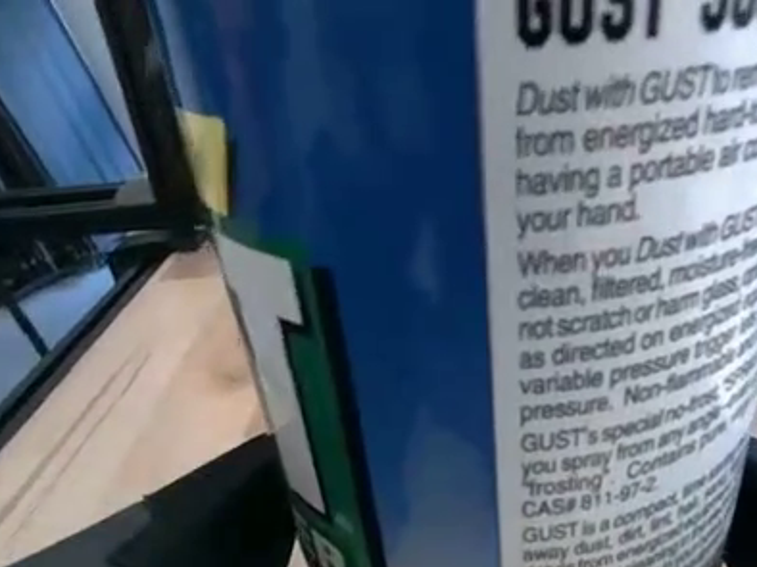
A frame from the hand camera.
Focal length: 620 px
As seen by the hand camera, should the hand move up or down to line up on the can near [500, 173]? up
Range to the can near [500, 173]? 45 millimeters
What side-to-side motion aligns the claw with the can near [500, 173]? left 7 millimeters
